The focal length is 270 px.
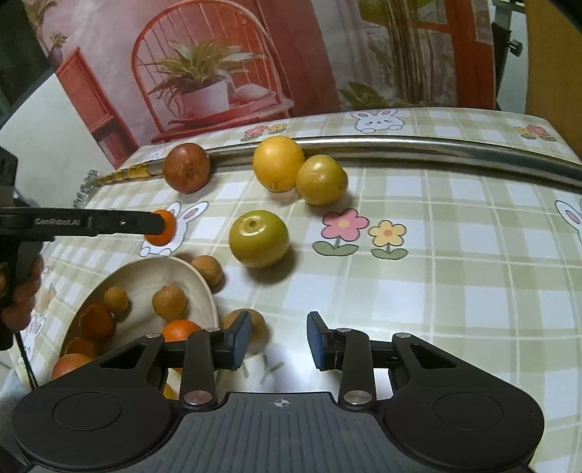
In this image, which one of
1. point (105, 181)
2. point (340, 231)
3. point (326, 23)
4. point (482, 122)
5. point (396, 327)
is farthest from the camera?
point (105, 181)

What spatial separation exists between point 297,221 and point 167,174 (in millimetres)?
192

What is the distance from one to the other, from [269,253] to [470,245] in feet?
0.527

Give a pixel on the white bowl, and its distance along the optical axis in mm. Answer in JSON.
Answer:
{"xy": [145, 276], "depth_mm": 248}

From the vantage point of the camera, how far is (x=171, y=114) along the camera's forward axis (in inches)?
26.38

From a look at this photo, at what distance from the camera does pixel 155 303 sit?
209 millimetres

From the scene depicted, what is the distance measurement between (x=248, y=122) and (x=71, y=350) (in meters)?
0.657

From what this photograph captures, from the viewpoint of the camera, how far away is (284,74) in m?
0.536

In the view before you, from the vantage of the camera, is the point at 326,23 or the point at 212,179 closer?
the point at 212,179

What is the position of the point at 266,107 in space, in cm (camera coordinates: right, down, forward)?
(-3.7, -37.2, 61.7)

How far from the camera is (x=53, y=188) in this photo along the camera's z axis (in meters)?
1.078

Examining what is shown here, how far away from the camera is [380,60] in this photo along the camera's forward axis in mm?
450

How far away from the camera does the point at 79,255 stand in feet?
1.208

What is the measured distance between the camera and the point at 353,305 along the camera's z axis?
7.23 inches

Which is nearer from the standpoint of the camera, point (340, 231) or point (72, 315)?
point (340, 231)

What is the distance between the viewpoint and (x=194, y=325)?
0.181 metres

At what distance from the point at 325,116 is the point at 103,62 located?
700 mm

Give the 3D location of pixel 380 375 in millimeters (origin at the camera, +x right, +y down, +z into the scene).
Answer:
(55, 67, 134)
